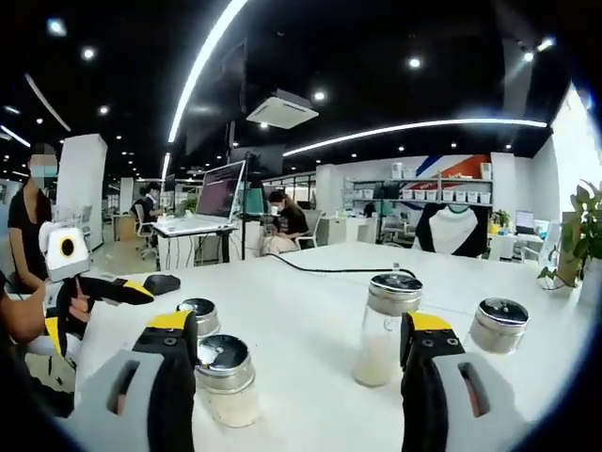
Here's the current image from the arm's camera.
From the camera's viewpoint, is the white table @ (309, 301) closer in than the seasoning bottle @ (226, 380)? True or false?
false
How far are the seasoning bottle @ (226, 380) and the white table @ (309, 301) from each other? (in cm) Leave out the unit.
30.3
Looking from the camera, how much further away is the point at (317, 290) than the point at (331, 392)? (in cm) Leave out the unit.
29.0
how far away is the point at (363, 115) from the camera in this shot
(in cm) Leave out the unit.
343.0
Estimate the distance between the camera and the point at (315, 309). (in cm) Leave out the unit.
35.0
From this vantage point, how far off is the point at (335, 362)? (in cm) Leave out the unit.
20.4
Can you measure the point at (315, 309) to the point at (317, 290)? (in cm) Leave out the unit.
9.2
